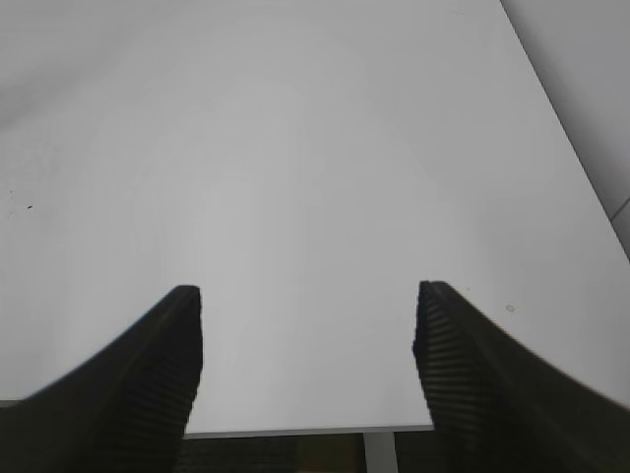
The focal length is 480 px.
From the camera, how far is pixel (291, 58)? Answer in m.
0.555 m
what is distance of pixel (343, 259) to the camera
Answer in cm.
39.9 cm
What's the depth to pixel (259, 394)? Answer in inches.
13.0 in
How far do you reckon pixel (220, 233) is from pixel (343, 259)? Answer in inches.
4.2 in
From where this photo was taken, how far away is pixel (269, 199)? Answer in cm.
43.1 cm
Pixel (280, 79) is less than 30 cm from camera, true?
no
